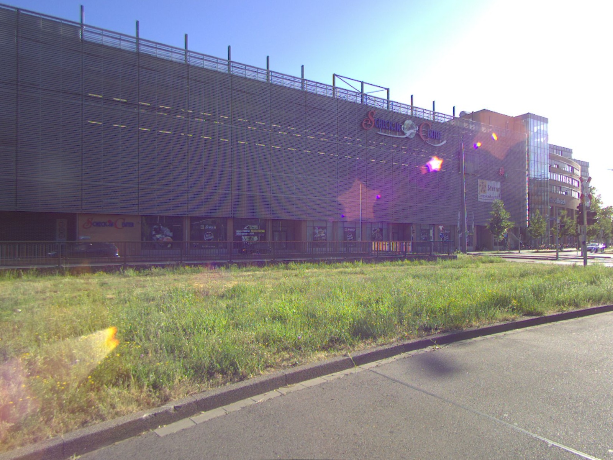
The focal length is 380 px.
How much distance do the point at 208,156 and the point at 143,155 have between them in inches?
296

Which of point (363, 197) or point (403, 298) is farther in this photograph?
point (363, 197)

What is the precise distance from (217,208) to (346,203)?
19771 mm

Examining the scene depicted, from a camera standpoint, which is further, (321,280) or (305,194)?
(305,194)

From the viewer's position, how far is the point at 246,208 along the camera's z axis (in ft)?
157

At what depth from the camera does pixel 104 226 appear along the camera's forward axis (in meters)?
40.1

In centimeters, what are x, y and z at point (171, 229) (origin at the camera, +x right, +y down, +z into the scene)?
(-1572, -11, 4370)

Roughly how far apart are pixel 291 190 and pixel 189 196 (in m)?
13.7

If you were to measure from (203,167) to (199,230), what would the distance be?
7.18 m

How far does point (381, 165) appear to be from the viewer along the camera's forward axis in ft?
196

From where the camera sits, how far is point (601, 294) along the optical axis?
9.26m

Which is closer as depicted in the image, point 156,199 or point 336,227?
point 156,199

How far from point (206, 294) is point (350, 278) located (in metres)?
4.92

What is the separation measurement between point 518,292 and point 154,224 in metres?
40.7

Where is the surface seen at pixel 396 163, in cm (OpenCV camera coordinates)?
(1447, -1022, 6111)

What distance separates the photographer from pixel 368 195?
2295 inches

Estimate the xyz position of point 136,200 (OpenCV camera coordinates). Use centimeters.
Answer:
(-1863, -315, 4130)

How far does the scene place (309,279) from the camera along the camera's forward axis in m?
12.0

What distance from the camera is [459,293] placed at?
9184 millimetres

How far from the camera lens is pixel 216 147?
151 ft

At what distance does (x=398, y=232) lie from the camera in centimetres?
6491

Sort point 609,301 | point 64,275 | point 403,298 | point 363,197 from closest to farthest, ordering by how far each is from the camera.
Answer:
1. point 403,298
2. point 609,301
3. point 64,275
4. point 363,197

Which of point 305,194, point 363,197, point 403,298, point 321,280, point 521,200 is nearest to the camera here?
point 403,298
